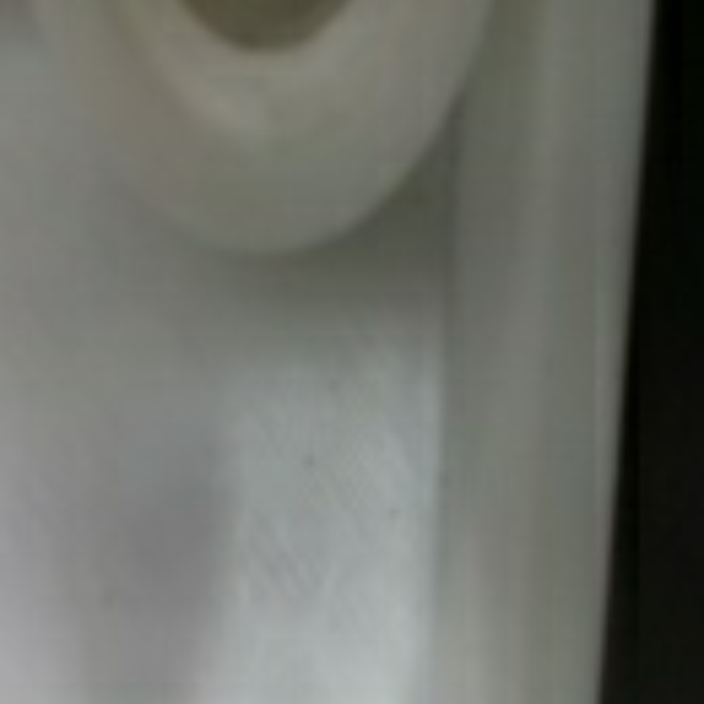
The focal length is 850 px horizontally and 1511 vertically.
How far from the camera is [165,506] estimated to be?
10.0 centimetres

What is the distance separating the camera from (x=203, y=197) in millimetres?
91

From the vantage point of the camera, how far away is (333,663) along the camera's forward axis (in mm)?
106

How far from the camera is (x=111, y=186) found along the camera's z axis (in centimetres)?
9.3

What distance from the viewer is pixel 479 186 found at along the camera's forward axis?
0.314 ft

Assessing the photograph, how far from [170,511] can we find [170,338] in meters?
0.012

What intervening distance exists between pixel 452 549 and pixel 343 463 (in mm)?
14

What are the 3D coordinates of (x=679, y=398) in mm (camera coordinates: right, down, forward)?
(39, 3, 105)

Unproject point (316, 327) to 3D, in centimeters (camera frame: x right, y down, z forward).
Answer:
(-0.4, -0.2, 9.9)

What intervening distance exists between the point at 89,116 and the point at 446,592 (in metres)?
0.051

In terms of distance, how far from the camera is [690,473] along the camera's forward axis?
0.107m

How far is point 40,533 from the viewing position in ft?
0.326

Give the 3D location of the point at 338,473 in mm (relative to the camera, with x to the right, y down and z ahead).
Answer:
(-2, 8, 102)

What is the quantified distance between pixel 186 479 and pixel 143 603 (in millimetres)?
11

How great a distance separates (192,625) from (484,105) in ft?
0.160

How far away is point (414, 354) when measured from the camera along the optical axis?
0.101 meters

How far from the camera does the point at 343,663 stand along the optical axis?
0.350 ft

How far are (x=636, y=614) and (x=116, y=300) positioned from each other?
0.062m
